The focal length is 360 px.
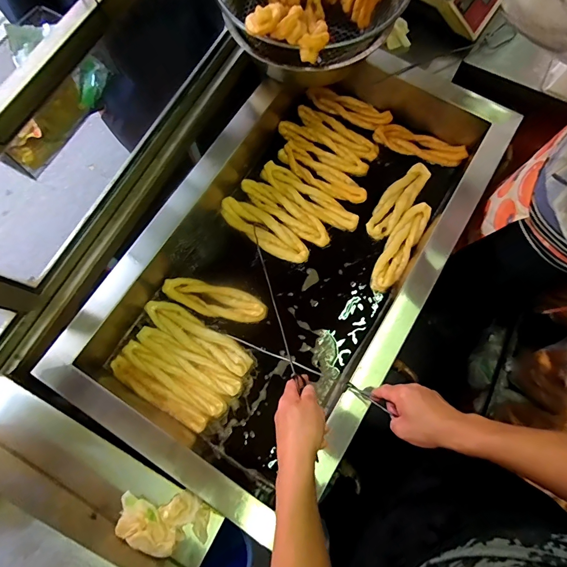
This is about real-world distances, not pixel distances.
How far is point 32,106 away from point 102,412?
1.665 ft

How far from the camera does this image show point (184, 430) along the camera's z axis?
29.12 inches

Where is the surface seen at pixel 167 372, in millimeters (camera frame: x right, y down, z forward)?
(-253, 194, 774)

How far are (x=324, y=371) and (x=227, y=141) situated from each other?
723 millimetres

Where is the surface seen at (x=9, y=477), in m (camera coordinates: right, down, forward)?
(-0.455, 0.322, 0.589)

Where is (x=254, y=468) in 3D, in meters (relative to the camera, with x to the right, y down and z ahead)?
(-0.060, 0.385, 0.740)

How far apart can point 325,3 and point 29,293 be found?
2.876 ft

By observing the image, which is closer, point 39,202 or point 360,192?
point 360,192

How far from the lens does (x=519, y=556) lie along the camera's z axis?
0.333 m

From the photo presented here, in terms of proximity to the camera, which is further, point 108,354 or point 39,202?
point 39,202

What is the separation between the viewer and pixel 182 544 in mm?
634

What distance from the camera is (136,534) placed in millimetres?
605

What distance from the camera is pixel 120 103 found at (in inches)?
40.09

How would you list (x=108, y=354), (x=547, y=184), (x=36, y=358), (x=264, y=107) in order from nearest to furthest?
(x=547, y=184) → (x=36, y=358) → (x=108, y=354) → (x=264, y=107)

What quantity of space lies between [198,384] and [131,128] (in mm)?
819

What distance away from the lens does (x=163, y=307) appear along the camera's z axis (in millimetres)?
806

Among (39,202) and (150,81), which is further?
(39,202)

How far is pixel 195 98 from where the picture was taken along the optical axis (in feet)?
2.870

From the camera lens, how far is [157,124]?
0.839 metres

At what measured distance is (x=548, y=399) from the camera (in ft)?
3.363

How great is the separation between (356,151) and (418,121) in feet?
0.580

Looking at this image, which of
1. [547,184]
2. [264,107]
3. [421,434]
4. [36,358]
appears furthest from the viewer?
[264,107]

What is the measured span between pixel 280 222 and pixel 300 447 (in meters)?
0.551
